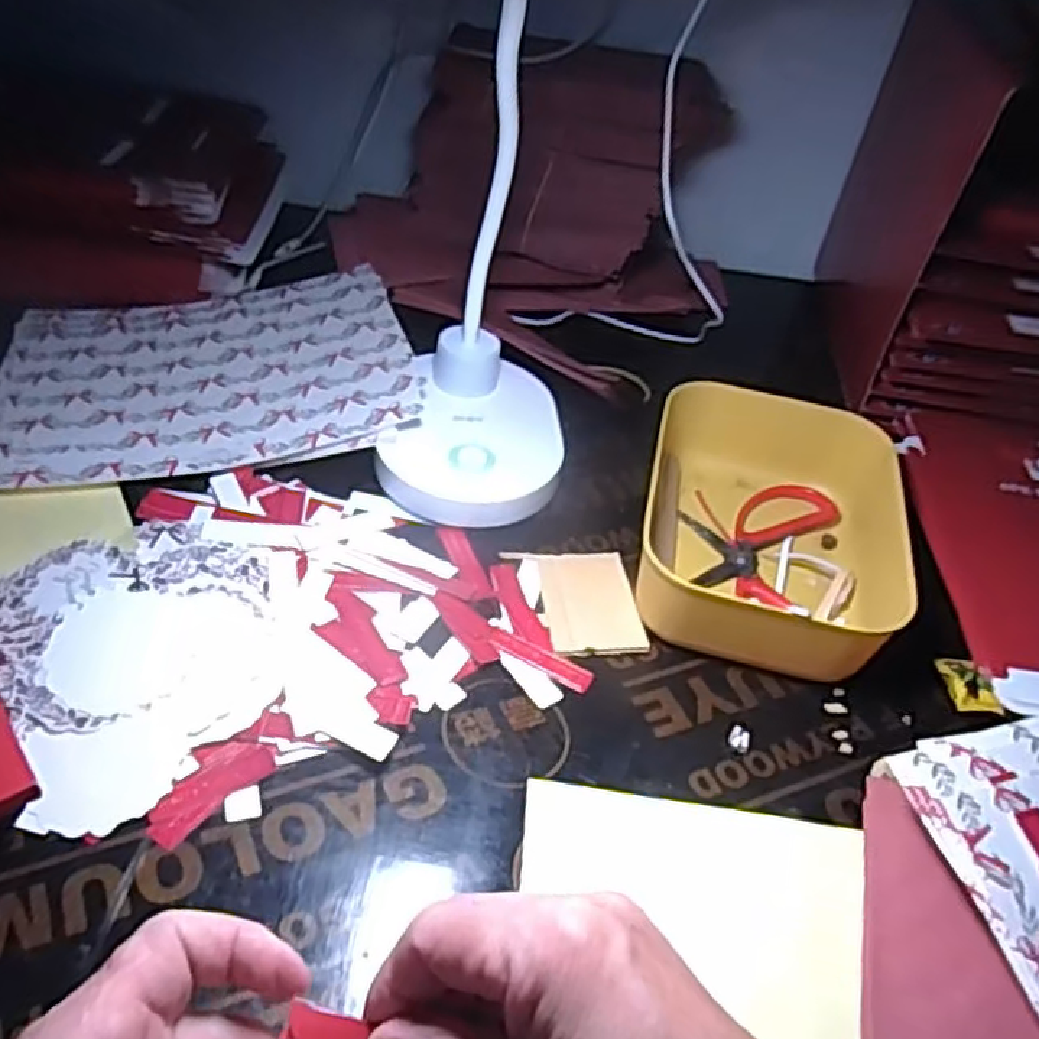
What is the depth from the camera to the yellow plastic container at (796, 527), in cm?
52.6
